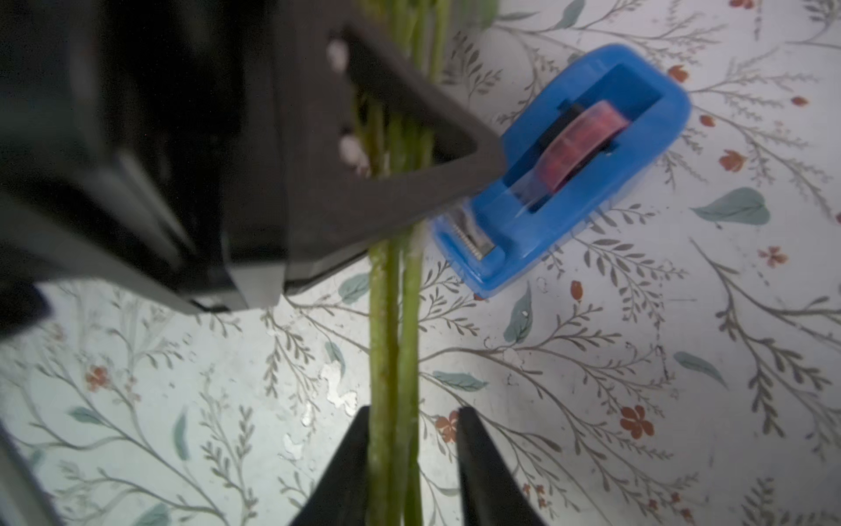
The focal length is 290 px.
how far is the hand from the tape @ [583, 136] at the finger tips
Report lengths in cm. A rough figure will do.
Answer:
12 cm.
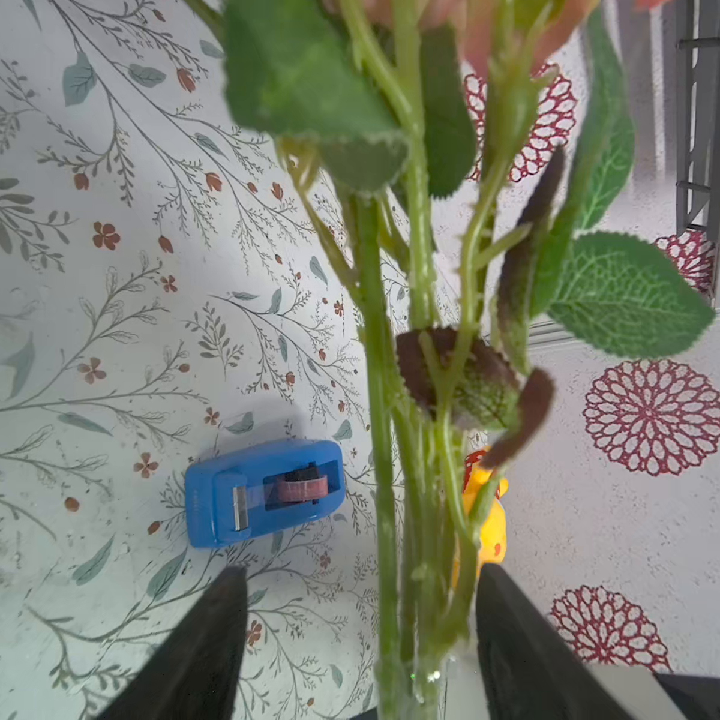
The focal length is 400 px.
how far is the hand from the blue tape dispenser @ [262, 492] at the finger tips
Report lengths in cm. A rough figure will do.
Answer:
19 cm.
